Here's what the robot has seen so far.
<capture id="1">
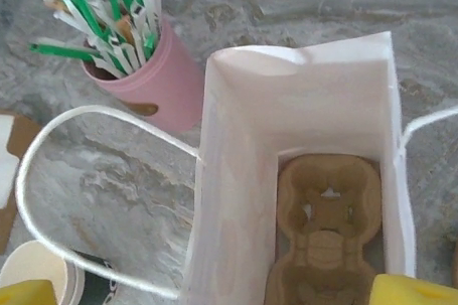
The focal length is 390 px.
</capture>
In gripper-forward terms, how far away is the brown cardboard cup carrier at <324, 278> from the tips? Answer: Roughly 219 mm.
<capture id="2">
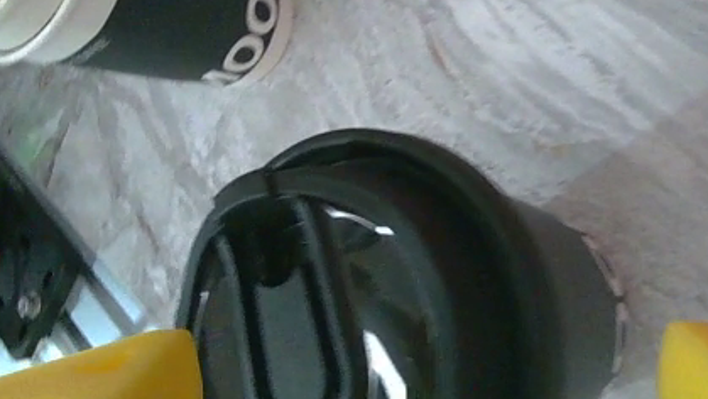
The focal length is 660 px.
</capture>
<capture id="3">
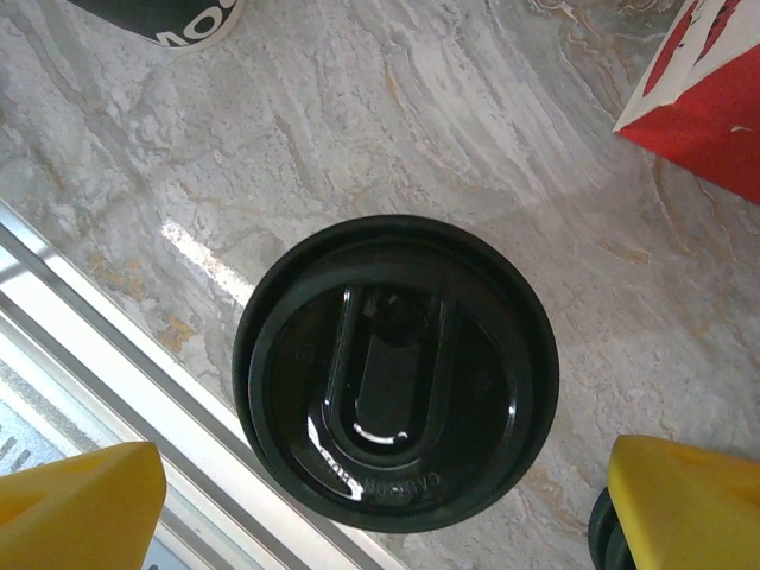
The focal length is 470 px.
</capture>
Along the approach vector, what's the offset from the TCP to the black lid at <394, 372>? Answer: 23 mm from the fingertips.
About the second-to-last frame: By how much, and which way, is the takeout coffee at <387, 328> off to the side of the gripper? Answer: Best guess: 7 mm to the left.
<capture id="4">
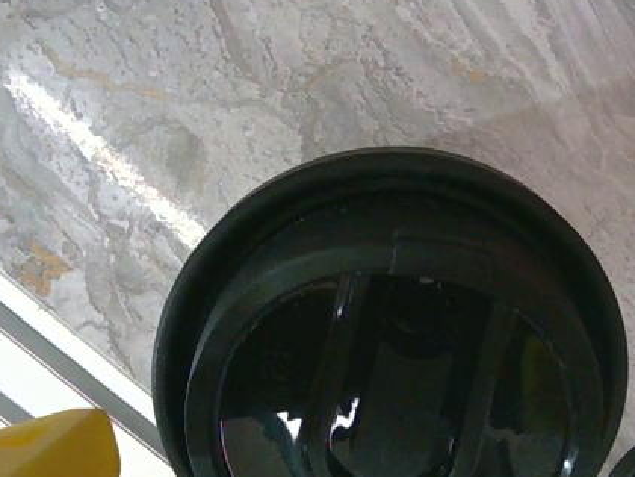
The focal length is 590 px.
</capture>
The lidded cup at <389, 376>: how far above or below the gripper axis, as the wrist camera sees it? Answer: Just 8 mm up.
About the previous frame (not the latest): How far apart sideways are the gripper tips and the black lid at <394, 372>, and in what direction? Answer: My estimate is 2 mm to the right.
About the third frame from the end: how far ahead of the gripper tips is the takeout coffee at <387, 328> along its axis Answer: The takeout coffee at <387, 328>: 17 mm.
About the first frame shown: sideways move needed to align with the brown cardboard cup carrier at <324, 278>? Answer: Roughly 111 mm to the right.
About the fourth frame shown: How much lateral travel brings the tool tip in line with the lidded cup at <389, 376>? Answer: Probably 1 mm to the right.
